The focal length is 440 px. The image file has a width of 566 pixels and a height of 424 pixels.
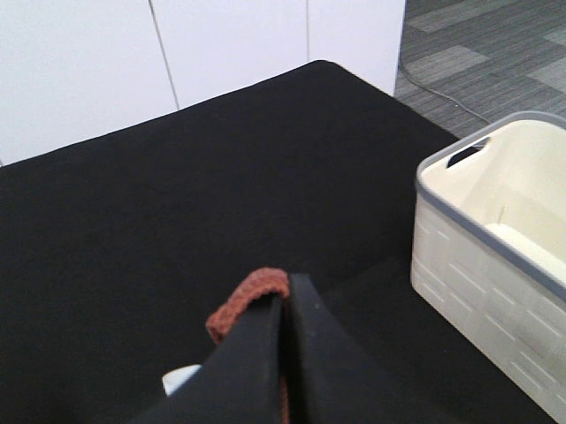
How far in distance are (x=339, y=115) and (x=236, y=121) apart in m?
0.24

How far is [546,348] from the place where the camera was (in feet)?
1.53

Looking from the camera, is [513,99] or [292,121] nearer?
[292,121]

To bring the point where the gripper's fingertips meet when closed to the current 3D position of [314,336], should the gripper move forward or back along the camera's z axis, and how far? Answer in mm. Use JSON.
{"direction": "back", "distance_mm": 36}

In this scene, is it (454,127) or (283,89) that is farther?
(454,127)

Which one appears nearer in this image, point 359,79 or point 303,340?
point 303,340

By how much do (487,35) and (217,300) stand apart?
108.21 inches

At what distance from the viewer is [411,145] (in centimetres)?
90.2

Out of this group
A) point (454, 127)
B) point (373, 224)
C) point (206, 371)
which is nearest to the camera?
point (206, 371)

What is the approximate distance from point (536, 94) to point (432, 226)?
6.868 feet

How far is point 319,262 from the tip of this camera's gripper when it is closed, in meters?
0.58

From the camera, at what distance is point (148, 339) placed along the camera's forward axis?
0.61 metres

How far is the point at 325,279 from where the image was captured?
0.67 m

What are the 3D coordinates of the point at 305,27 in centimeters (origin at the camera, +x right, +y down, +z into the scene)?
(6.4, -44.2, 117.5)

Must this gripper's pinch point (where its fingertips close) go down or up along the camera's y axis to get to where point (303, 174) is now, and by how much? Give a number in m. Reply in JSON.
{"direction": "up", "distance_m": 0.067}

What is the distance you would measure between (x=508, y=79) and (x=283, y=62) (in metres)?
1.70

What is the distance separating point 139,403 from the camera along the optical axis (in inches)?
21.68

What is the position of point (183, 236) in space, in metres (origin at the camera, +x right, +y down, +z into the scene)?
(-0.169, 0.076, 0.754)

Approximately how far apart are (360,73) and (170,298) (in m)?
1.01

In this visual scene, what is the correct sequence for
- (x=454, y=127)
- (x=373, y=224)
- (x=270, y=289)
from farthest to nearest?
1. (x=454, y=127)
2. (x=373, y=224)
3. (x=270, y=289)

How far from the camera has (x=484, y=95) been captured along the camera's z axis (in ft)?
7.39

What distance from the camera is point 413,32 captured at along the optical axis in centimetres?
286.5

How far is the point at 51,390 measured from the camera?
57.0 centimetres

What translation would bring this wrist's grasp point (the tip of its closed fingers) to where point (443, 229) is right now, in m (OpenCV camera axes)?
(0.194, 0.012, 0.404)

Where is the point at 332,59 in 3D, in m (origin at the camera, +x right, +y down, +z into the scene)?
(0.149, -0.394, 1.293)

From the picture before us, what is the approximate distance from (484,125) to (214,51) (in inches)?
59.15

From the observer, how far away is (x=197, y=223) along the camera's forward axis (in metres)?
0.77
